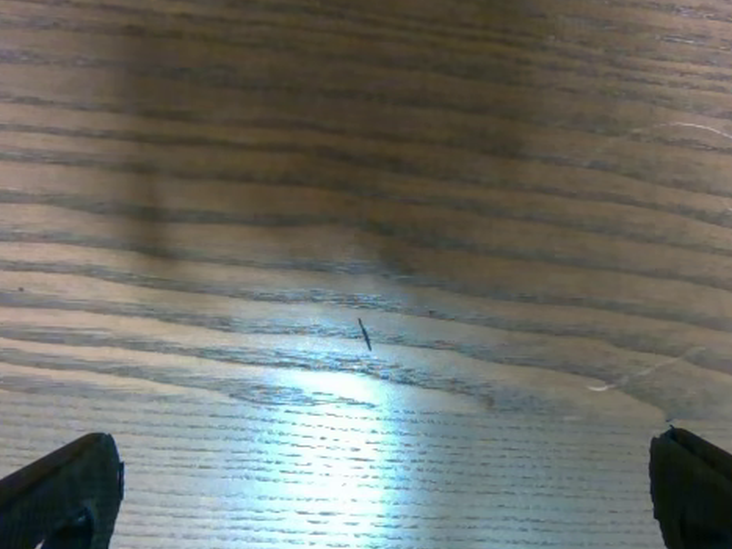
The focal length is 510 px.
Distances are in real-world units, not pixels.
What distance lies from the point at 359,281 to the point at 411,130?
0.046 metres

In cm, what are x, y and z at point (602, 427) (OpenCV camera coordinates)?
(7.8, 5.1, 16.2)

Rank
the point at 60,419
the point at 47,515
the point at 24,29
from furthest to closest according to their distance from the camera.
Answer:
the point at 60,419 > the point at 24,29 > the point at 47,515

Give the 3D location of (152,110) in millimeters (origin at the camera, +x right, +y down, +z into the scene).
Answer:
(-58, -45, 143)

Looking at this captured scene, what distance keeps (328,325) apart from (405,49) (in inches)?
3.22

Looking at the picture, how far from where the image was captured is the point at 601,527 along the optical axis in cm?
16.9

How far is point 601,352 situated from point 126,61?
0.162 meters

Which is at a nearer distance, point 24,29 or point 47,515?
point 47,515

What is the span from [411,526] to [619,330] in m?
0.094

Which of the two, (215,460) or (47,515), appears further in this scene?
(215,460)

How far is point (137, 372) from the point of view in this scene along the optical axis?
6.17 inches

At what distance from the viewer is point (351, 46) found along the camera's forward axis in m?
0.140

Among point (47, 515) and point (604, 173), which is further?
point (604, 173)

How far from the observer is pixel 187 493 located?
0.540 feet

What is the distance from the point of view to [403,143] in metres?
0.145

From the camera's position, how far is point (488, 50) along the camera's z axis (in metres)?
0.140

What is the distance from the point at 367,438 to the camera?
0.162 meters

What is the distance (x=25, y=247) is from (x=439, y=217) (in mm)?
117

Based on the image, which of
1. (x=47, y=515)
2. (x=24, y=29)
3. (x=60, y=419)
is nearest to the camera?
(x=47, y=515)

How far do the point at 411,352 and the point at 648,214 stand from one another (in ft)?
0.276

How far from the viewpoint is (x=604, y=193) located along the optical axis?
0.148 m

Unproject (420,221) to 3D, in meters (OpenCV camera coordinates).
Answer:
(0.016, -0.015, 0.149)

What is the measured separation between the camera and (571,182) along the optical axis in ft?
0.482
